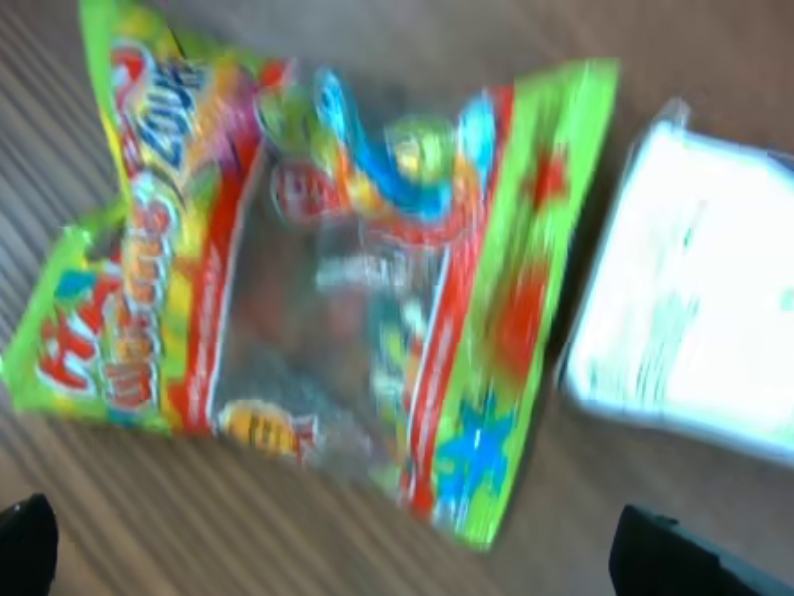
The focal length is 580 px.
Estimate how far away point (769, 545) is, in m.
0.18
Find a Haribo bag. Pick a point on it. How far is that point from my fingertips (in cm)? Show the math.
Where the fingertips would meet: at (332, 532), depth ~ 9.5 cm
Haribo bag: at (300, 311), depth ~ 16.6 cm
Ahead = object depth - fingertip depth = 16.6 - 9.5 = 7.1 cm
Right of the fingertips ~ -0.9 cm
Down from the fingertips ~ -3.7 cm
Straight-line distance = sqrt(ahead**2 + right**2 + down**2) = sqrt(7.1**2 + (-0.9)**2 + (-3.7)**2) = 8.1 cm
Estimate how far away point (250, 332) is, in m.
0.16
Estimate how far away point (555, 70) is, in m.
0.18
